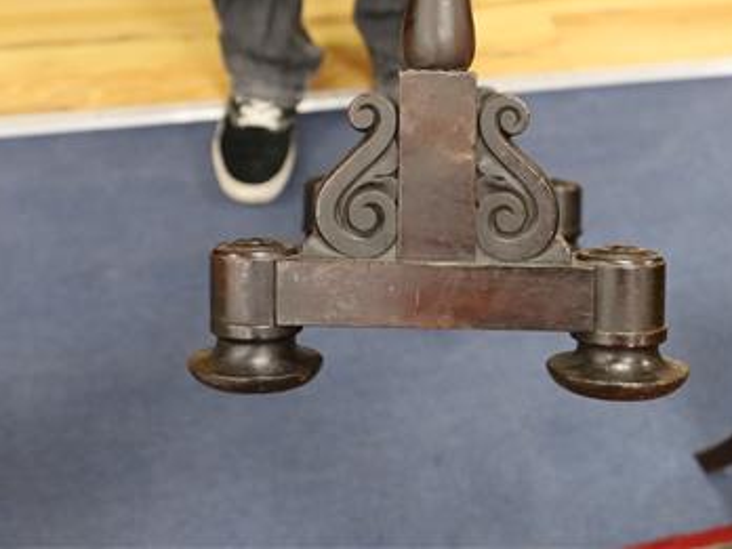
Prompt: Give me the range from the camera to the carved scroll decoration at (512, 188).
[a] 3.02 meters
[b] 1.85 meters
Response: b

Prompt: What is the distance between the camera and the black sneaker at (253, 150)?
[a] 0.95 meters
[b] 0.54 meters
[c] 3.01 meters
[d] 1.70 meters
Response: c

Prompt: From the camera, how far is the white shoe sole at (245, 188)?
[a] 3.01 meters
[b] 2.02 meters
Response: a

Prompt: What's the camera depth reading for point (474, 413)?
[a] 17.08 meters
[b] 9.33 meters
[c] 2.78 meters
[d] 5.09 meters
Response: c

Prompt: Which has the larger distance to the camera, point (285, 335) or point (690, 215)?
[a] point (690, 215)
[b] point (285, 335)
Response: a

